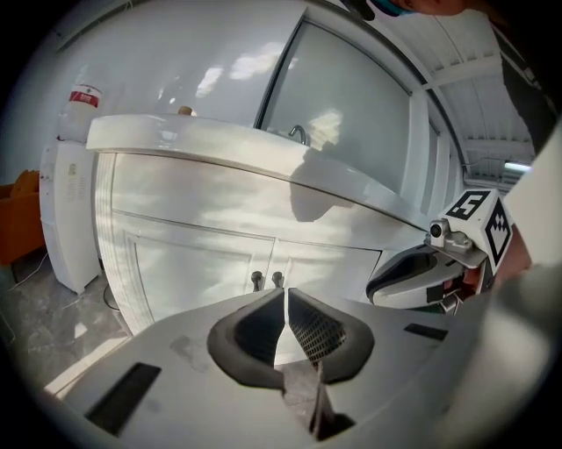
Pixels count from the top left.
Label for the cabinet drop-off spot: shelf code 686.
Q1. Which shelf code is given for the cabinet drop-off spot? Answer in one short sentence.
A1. The shelf code for the cabinet drop-off spot is 686.

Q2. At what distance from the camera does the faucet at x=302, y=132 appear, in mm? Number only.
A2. 526

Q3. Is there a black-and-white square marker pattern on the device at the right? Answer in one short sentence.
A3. Yes, the device at the right has black-and-white square markers on it.

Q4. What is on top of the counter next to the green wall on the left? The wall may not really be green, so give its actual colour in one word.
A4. White

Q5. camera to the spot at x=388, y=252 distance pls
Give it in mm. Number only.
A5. 314

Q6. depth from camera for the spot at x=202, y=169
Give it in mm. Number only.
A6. 160

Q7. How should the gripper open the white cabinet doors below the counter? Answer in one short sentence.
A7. Grip a door's dark handle and pull it gently outward.

